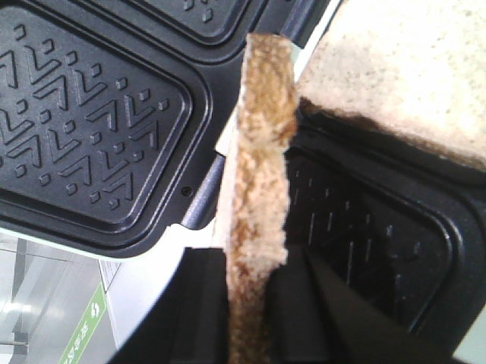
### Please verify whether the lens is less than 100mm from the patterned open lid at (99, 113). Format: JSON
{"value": false}

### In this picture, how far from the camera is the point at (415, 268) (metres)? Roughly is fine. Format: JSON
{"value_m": 0.13}

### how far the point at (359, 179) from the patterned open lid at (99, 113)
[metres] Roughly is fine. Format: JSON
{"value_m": 0.14}

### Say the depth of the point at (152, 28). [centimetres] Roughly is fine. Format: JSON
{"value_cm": 20}

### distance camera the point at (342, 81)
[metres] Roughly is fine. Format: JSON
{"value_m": 0.16}

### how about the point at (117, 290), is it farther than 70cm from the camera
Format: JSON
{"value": false}

